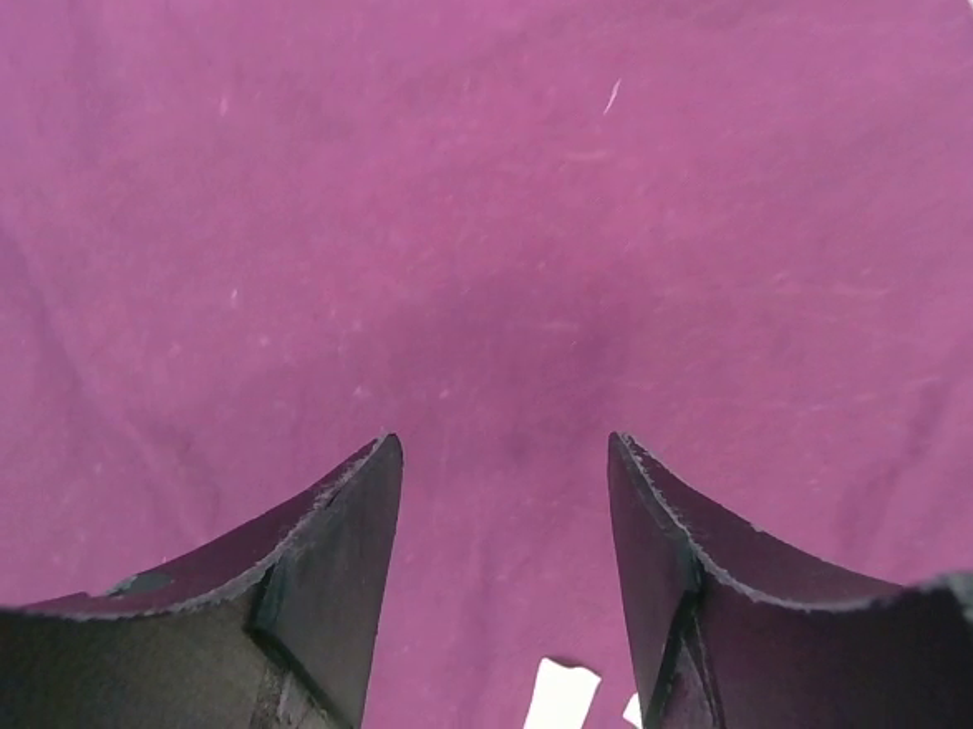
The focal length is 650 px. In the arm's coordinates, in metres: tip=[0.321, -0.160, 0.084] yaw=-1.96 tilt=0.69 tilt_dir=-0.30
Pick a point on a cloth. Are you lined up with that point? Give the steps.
Cloth: pixel (499, 199)
Spot straight below the gripper: (528, 377)
Gap right in the image ≈ -0.010 m
Gap up in the image ≈ 0.058 m
Image right, in the arm's axes = (cos(yaw), sin(yaw)) = (cos(-1.96), sin(-1.96)) = (-0.379, -0.925)
Image up, in the arm's axes = (-sin(yaw), cos(yaw)) = (0.925, -0.379)
Move = gap right × image right + gap up × image up = -0.010 × (-0.379, -0.925) + 0.058 × (0.925, -0.379) = (0.057, -0.013) m
Target = tip + move = (0.321, -0.160) + (0.057, -0.013) = (0.378, -0.173) m
Distance to move = √(0.057² + (-0.013)²) = 0.058 m
Lined up (within 0.02 m)? 0.058 ≥ 0.02, so no
